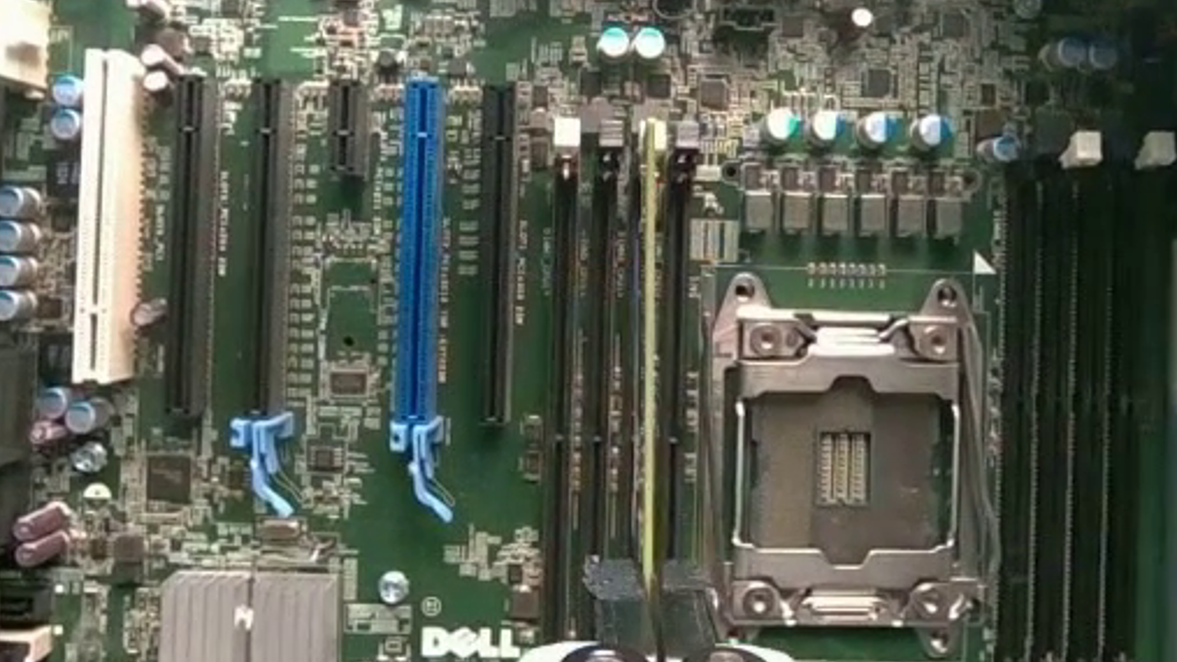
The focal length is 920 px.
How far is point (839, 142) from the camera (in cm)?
25.1
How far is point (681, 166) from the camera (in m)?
0.242
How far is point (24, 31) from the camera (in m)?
0.237
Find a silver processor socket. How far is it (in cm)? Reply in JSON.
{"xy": [848, 454], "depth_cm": 24.8}
